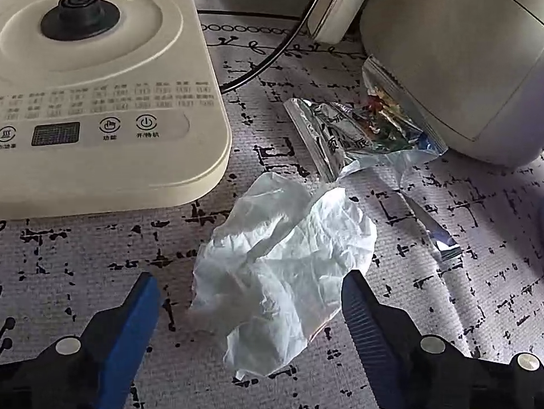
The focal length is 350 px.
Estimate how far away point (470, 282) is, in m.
0.184
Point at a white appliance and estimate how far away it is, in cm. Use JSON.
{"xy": [505, 5], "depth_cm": 15.2}
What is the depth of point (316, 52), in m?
0.290
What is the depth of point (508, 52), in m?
0.169
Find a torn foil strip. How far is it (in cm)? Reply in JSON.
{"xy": [431, 225], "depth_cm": 19.7}
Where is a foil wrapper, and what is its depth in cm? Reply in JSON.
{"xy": [355, 133], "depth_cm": 19.7}
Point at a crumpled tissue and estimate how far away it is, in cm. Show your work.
Pixel: (283, 273)
Edges: (223, 222), (330, 320)
Apparent size = √((330 - 223)² + (320 - 222)²) = 145 px
Actual size ≈ 6.6 cm
Distance from the camera = focal length × actual size / apparent size = 350 × 6.6 / 145 = 15.9 cm
